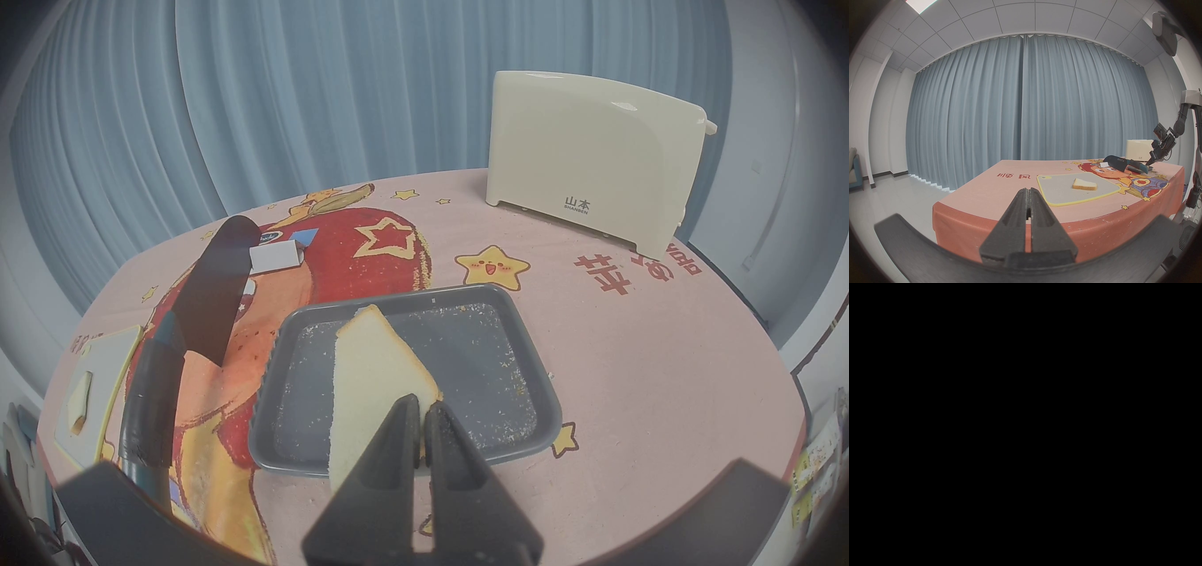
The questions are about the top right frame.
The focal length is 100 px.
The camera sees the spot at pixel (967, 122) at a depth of 1261 mm.
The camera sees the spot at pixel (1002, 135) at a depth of 1205 mm.
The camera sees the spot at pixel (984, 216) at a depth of 152 mm.
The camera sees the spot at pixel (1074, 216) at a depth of 148 mm.
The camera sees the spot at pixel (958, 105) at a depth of 1257 mm.
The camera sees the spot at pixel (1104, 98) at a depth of 1095 mm.
